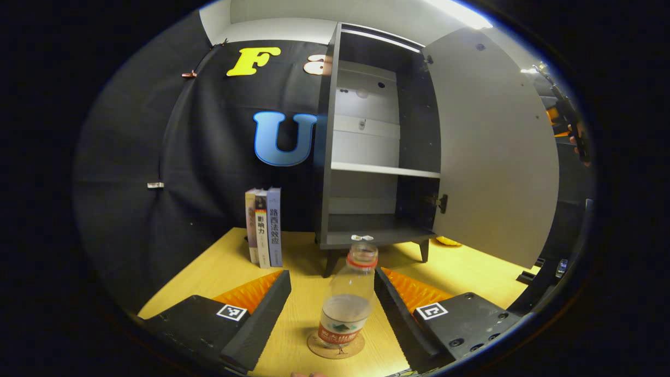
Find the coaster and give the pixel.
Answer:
(335, 346)

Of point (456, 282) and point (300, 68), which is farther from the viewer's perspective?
point (300, 68)

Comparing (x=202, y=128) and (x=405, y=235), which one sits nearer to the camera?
(x=405, y=235)

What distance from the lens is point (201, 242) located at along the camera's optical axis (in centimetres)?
68.1

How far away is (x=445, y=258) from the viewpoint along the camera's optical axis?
1.679 feet

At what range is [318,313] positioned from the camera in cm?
28.8

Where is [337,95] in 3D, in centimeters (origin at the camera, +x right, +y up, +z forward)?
(1.1, 43.5, 62.6)

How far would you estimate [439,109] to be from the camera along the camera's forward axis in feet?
1.432

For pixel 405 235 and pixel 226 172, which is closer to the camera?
pixel 405 235

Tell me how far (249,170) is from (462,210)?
2.723 ft

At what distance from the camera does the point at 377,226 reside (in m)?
0.541

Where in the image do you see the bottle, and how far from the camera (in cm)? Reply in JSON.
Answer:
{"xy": [347, 299], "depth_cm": 15.4}

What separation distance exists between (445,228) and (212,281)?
670 millimetres

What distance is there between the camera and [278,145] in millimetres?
752

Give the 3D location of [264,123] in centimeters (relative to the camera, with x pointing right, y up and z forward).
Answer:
(-33.0, 34.4, 71.6)

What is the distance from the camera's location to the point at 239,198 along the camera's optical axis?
72.8 centimetres

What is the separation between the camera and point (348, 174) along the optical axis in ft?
2.145

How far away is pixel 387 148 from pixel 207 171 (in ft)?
2.747

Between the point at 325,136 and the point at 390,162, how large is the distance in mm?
426
